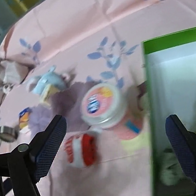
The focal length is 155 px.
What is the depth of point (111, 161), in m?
0.25
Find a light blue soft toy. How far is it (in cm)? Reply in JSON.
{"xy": [49, 83], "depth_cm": 36.7}
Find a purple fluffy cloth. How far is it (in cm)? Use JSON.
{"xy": [65, 104], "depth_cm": 34.1}
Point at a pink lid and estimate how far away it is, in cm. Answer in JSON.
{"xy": [101, 104], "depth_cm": 20.0}
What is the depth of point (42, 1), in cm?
55.8
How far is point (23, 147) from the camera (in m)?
0.07
